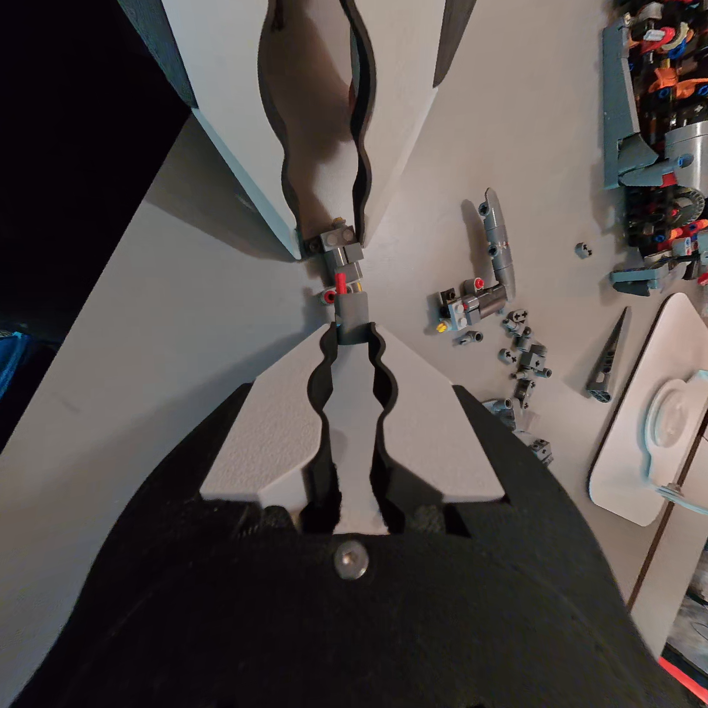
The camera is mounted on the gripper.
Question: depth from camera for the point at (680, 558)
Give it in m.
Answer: Around 0.404 m

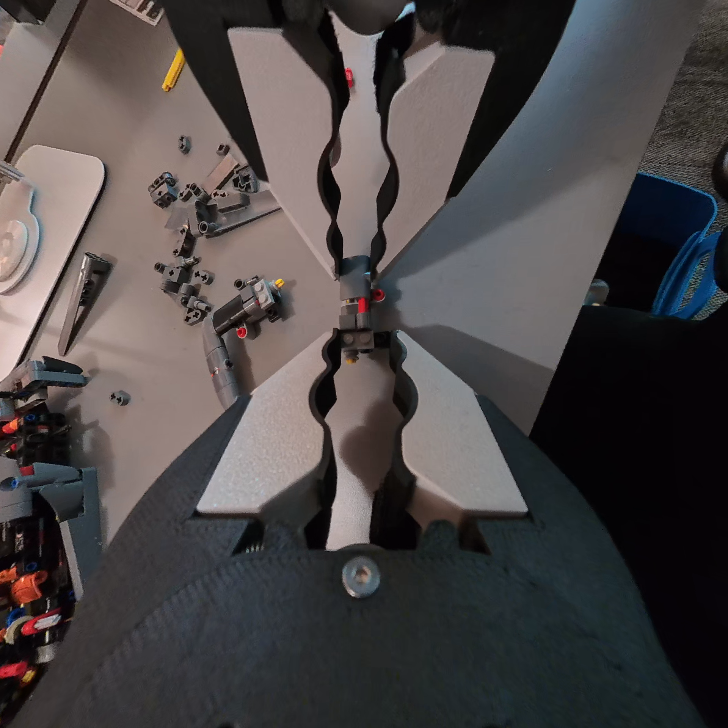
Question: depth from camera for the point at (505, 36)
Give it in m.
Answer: Around 0.072 m

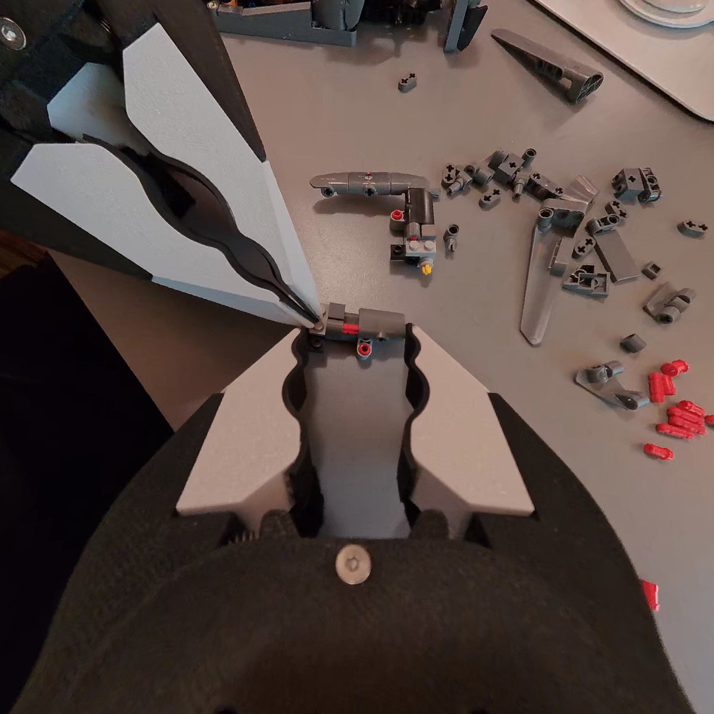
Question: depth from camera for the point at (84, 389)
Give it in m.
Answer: Around 0.162 m

